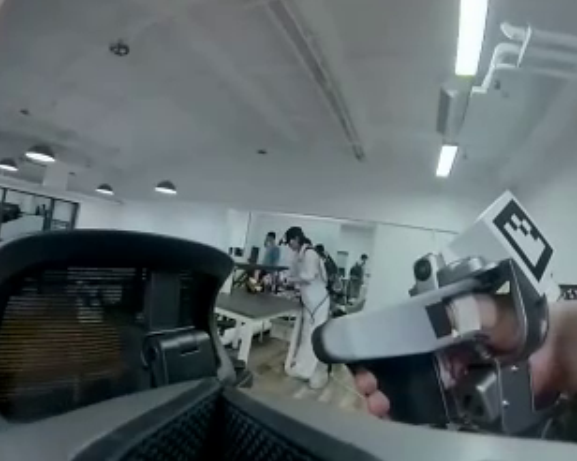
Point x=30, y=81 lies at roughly 299 cm from the camera.
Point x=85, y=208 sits 553 cm from the camera.
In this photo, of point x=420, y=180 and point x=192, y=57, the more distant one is point x=420, y=180.
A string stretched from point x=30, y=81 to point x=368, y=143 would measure 579 cm.
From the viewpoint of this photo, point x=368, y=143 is 515 cm away.
